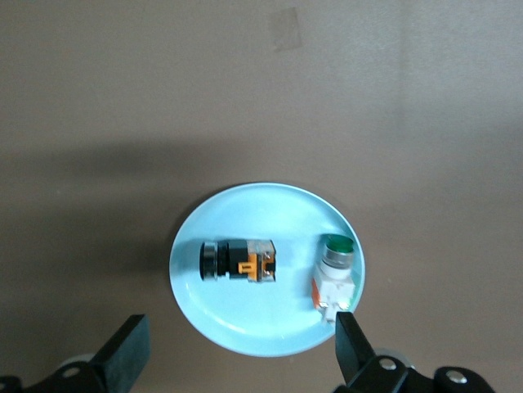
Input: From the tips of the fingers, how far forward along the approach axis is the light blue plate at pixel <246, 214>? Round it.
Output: 14 cm
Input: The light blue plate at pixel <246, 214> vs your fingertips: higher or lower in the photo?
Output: higher
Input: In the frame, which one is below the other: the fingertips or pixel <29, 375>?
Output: pixel <29, 375>
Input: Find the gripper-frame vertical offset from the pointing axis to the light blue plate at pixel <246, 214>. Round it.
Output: up 4 cm
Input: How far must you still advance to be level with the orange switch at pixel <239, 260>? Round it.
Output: 11 cm
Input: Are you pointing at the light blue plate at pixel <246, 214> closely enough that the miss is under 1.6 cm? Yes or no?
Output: no
